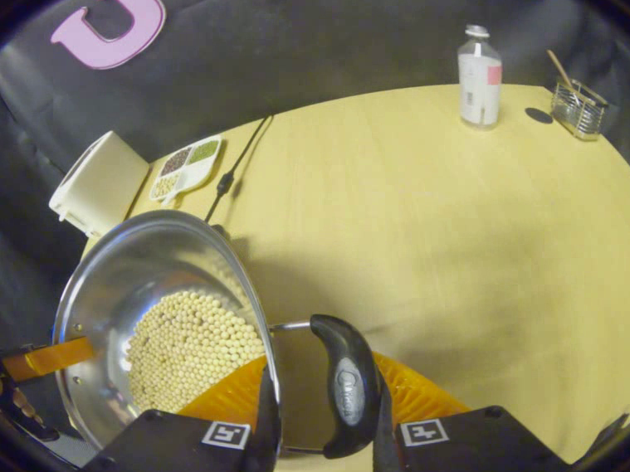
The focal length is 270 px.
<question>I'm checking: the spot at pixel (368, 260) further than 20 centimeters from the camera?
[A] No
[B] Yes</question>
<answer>[B] Yes</answer>
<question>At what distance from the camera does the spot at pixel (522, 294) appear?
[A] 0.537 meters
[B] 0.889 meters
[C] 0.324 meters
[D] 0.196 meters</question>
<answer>[D] 0.196 meters</answer>
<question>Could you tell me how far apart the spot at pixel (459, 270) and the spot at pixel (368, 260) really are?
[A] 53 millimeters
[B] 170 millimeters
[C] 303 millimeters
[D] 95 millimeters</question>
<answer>[D] 95 millimeters</answer>
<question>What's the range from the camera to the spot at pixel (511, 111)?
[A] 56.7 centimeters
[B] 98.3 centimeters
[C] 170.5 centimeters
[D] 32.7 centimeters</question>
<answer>[D] 32.7 centimeters</answer>
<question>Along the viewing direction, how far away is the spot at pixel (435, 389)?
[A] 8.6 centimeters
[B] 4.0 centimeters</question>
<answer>[A] 8.6 centimeters</answer>
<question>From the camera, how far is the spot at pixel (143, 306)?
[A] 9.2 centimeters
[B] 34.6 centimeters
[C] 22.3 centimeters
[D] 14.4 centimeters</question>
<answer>[C] 22.3 centimeters</answer>
